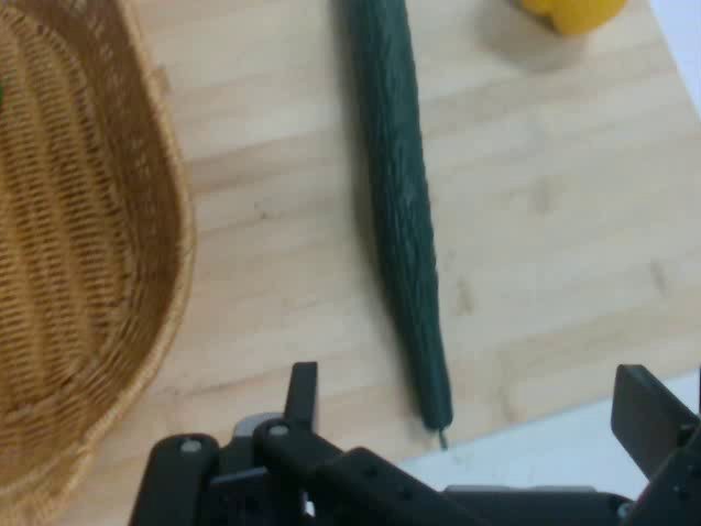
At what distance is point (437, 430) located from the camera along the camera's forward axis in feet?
1.310

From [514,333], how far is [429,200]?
0.099m

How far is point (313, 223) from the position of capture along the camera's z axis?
0.424m

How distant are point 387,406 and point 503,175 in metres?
0.168

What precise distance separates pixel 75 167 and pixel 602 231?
0.336m

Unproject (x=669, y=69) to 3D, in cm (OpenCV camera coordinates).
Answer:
(21.9, -13.3, 46.1)

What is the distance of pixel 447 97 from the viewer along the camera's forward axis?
1.470 feet

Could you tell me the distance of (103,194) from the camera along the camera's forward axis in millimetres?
415

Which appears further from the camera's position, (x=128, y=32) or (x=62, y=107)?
(x=62, y=107)

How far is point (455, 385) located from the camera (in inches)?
15.99

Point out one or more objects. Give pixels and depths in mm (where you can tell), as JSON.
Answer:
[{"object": "basket", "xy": [109, 274], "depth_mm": 405}, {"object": "board", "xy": [274, 219], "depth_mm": 423}, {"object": "cucumber", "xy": [400, 196], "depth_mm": 398}, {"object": "yellow pepper", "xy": [571, 13]}]

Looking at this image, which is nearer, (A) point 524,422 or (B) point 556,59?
(A) point 524,422

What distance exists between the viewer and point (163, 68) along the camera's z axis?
17.39 inches

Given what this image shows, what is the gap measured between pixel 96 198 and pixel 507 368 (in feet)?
0.901

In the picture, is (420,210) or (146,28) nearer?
(420,210)

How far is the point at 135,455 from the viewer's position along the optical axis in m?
0.388

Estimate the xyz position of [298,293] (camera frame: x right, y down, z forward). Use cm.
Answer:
(-3.2, 1.9, 41.3)

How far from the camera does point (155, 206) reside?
0.383m
